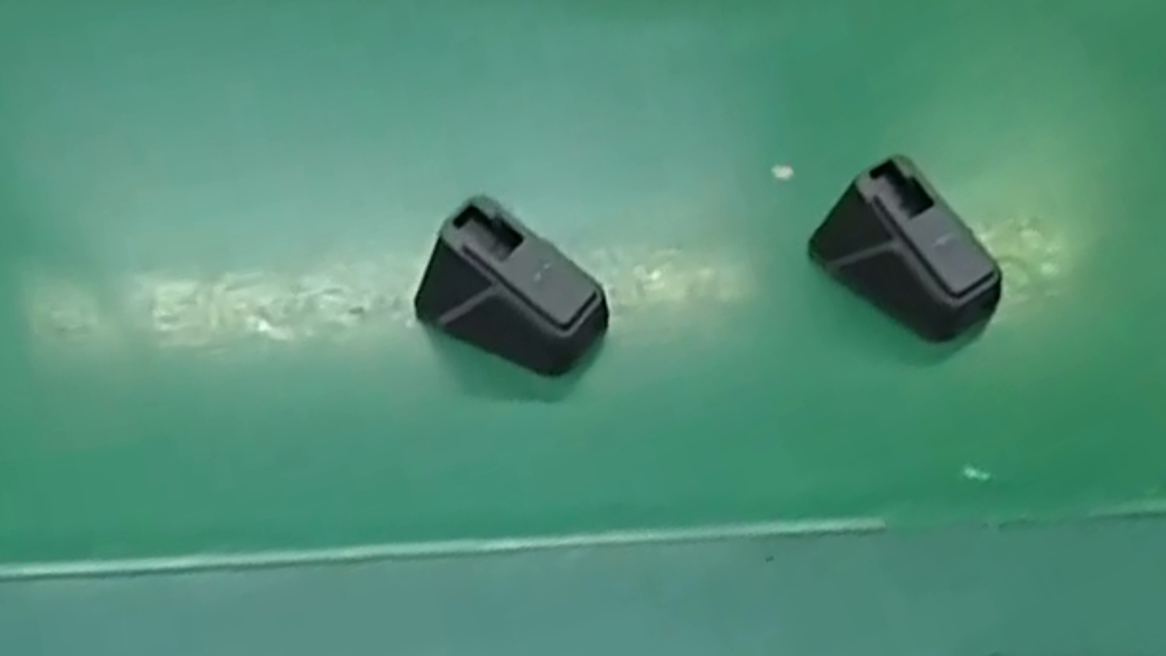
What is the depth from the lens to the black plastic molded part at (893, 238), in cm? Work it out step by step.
Edges: (848, 185), (985, 321)
Actual size across the line of sight: about 7.5 cm
Apparent size = sqrt((985 - 848)^2 + (321 - 185)^2) = 193 px
Focal length: about 1200 px
Depth = focal length * actual size / apparent size = 1200 * 7.5 / 193 = 46.6 cm
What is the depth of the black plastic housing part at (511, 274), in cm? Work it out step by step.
Edges: (433, 248), (603, 334)
Actual size across the line of sight: about 7.2 cm
Apparent size = sqrt((603 - 433)^2 + (334 - 248)^2) = 191 px
Depth = focal length * actual size / apparent size = 1200 * 7.2 / 191 = 45.2 cm
